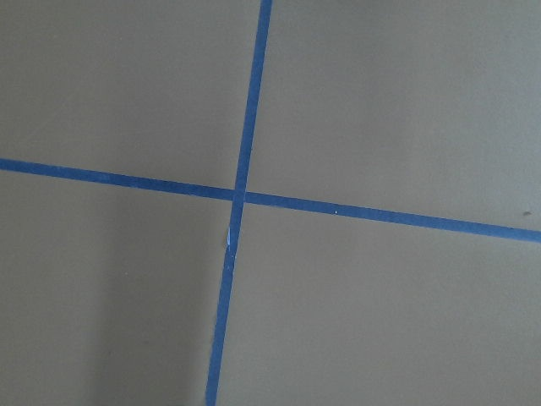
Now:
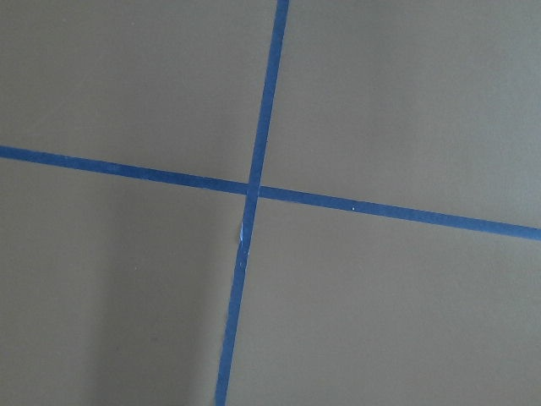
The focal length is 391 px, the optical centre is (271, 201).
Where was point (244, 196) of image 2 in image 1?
[231, 202]
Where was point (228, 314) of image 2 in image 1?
[217, 316]
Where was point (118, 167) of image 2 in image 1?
[109, 176]
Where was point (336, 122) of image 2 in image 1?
[317, 129]
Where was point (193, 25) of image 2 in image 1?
[179, 40]
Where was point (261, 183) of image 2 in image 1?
[247, 189]
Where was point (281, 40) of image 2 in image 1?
[263, 52]
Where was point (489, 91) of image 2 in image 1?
[463, 97]
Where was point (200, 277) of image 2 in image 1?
[189, 281]
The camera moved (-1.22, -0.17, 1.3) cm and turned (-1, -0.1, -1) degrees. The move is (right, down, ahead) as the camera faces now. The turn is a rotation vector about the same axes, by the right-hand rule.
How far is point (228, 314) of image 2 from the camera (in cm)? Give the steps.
Match in image 1: (217, 316)
Lens distortion: small
With the camera's turn undone = (217, 316) rotated by (1, 0.1, 1) degrees = (216, 308)
Shift in x = 216 − 228 = -12 px
Pixels from centre = 216 − 271 = -55 px
Depth = (focal length × move right − pixels from centre × move ahead) / shift = (391 × (-1.22) − (-55) × 1.3) / (-12) = (-477.02 − (-71.5)) / (-12) = -405.52 / (-12) = 33.8 cm
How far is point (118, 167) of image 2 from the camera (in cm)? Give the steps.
Match in image 1: (109, 176)
Lens distortion: small
With the camera's turn undone = (109, 176) rotated by (1, 0.1, 1) degrees = (110, 166)
Shift in x = 110 − 118 = -8 px, too small to triangulate
Estimated depth ≈ 33.2 cm
